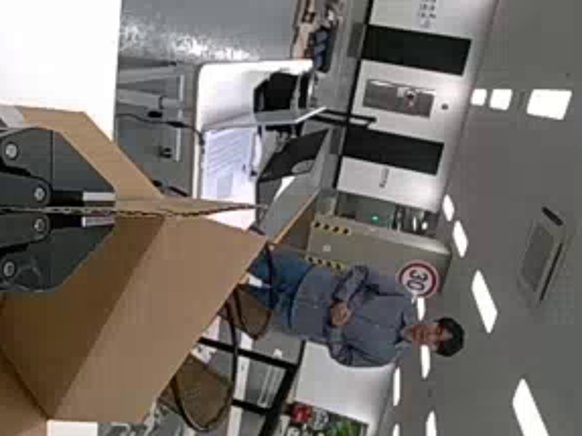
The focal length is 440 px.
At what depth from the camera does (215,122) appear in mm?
1148

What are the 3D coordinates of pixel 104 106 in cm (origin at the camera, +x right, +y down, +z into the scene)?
(-22.5, -13.5, 52.5)

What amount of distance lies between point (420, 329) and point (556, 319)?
4.857 feet

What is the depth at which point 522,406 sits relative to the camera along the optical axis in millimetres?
3384

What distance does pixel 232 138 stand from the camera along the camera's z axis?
1258 mm

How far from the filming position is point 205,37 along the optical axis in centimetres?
260.7

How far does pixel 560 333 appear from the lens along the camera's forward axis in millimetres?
3093

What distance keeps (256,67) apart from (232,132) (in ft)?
0.866

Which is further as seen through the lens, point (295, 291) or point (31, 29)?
point (295, 291)

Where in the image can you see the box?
(134,303)

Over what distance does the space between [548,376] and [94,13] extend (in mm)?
3611

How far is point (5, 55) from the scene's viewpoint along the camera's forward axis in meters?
0.389

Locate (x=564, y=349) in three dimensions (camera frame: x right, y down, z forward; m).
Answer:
(1.861, 0.897, 2.983)

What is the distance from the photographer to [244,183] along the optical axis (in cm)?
144.4

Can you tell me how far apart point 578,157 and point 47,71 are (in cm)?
391.0

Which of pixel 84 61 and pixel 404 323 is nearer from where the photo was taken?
pixel 84 61

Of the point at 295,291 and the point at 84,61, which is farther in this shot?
the point at 295,291

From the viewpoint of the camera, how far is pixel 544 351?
3.249 m
